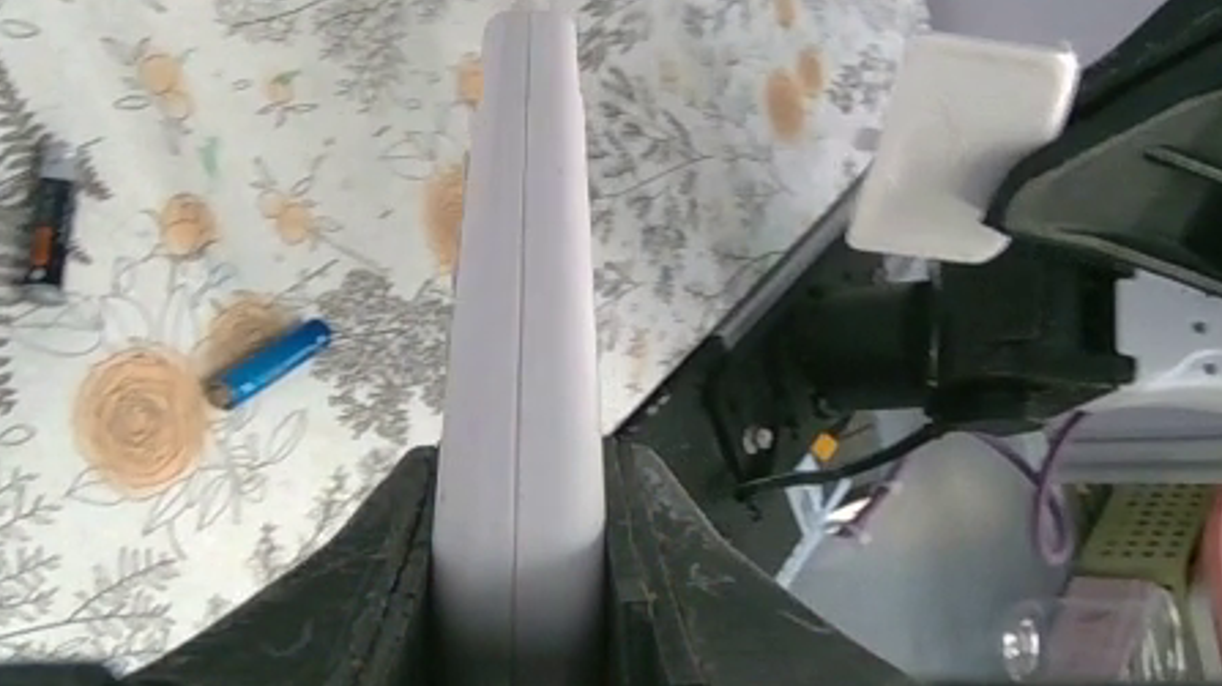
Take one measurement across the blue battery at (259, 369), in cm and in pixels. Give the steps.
True size ≈ 4.2 cm
Edges: (212, 399), (326, 329)
Size in the image = √((326 - 212)² + (399 - 329)²) = 134 px
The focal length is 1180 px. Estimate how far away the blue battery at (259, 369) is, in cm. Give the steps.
Distance from the camera = focal length · true size / size in the image = 1180 · 4.2 / 134 = 37.0 cm
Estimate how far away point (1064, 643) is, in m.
0.84
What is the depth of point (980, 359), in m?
0.51
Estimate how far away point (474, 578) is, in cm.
10.4
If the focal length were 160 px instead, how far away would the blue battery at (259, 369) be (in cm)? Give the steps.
Distance from the camera = focal length · true size / size in the image = 160 · 4.2 / 134 = 5.0 cm
